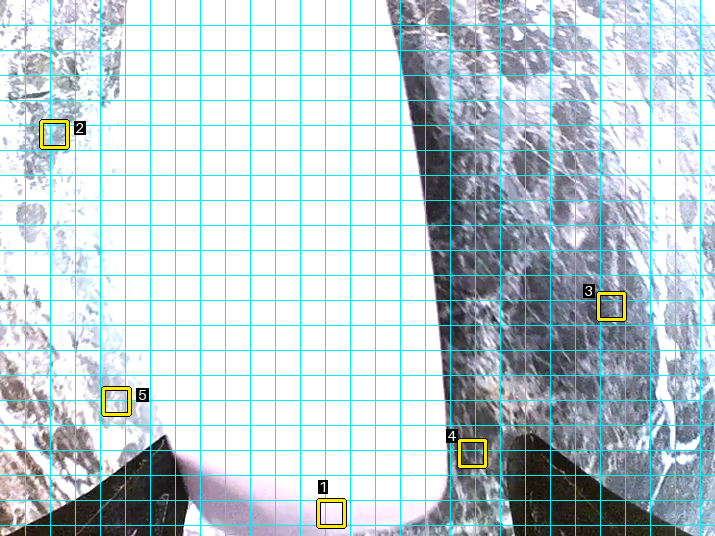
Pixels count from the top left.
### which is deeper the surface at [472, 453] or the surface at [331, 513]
The surface at [472, 453].

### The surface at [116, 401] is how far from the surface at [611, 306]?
177 mm.

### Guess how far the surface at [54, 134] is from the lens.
103 mm.

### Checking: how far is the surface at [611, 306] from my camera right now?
116 mm.

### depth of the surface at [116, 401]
109 mm.

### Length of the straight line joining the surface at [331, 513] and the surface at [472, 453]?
57 mm.

